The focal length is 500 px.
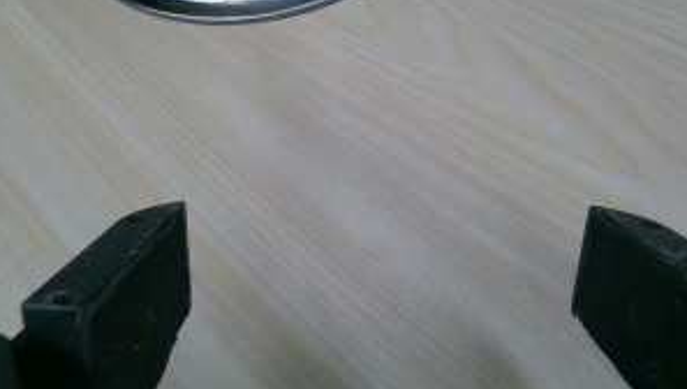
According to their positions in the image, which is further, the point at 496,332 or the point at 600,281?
the point at 496,332

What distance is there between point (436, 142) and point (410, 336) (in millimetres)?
62

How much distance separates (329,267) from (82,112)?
3.99 inches

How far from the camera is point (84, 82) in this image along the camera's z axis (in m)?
0.174

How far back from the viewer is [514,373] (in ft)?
0.400

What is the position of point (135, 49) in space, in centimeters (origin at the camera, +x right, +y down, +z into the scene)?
(-7.7, -5.3, 18.2)

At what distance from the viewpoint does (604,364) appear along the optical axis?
0.122 meters

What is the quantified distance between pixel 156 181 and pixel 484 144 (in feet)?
0.334

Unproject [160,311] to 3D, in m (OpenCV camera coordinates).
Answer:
(-0.029, 0.019, 0.079)

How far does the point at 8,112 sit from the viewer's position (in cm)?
16.8

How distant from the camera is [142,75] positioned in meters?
0.176

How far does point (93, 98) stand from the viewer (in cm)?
17.0

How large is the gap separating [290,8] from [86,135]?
0.287 ft

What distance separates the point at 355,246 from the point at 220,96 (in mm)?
72

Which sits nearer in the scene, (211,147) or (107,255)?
(107,255)

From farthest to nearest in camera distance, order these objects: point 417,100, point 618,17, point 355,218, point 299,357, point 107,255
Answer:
point 618,17 → point 417,100 → point 355,218 → point 299,357 → point 107,255

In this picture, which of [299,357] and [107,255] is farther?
[299,357]

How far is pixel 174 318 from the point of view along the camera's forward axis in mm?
85

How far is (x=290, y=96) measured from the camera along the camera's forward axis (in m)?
0.169

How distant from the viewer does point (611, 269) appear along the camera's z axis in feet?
0.277

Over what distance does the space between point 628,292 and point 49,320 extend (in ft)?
0.273

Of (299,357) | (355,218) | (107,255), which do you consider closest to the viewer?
(107,255)

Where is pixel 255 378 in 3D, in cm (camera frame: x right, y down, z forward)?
(-2.1, 4.5, 12.2)
